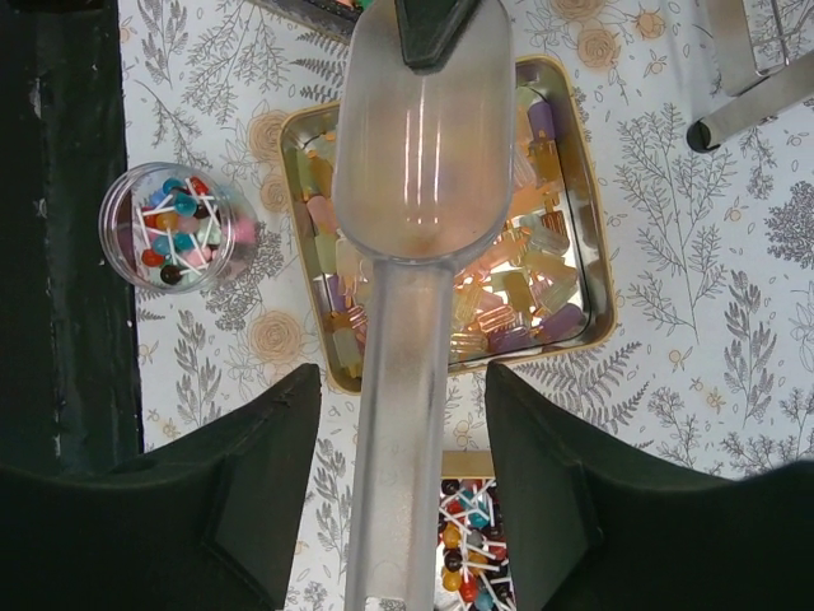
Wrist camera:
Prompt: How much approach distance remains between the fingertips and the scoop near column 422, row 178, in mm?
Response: 47

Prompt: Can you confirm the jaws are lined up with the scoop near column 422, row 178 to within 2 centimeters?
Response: Nope.

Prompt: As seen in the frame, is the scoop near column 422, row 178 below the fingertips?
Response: Nope.

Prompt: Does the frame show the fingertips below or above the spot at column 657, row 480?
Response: Above.

